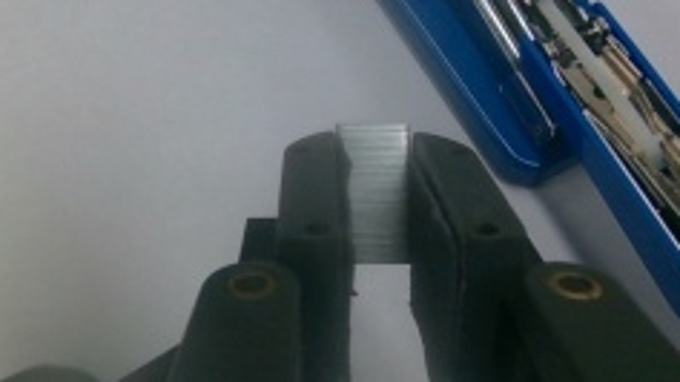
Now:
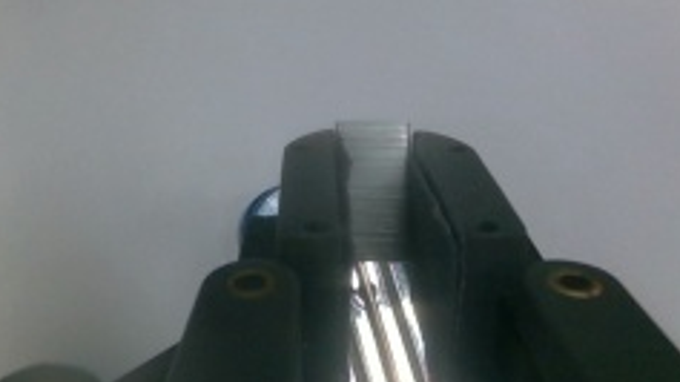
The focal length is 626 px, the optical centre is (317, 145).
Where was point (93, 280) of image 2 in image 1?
out of view
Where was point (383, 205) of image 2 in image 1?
moved
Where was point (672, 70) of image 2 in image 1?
out of view
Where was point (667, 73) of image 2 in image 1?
out of view
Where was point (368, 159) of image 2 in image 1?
moved
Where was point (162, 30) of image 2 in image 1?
out of view
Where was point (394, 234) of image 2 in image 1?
on the gripper
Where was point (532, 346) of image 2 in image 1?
on the gripper
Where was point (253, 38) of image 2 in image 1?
out of view
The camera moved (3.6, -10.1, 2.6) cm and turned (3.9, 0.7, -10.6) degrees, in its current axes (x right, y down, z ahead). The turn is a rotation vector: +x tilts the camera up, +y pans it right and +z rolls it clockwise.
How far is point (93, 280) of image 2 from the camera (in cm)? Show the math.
Match in image 1: out of view, so can't triangulate
Estimated depth ≈ 18.9 cm
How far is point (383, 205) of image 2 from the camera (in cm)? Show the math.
Match in image 1: it moved, so can't triangulate
Estimated depth ≈ 9.4 cm
